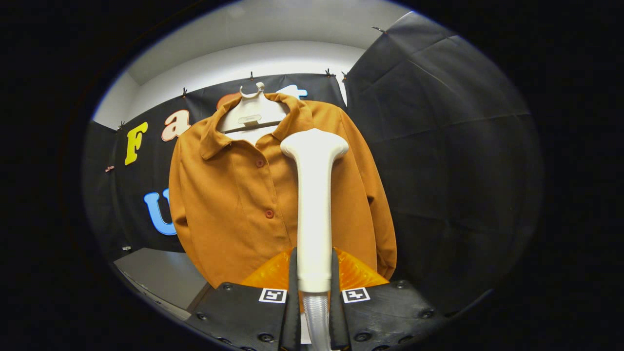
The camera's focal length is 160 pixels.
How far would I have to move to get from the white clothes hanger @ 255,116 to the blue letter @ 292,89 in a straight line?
About 81.4cm, straight-line.
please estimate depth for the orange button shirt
The camera is 25.4cm from the orange button shirt.
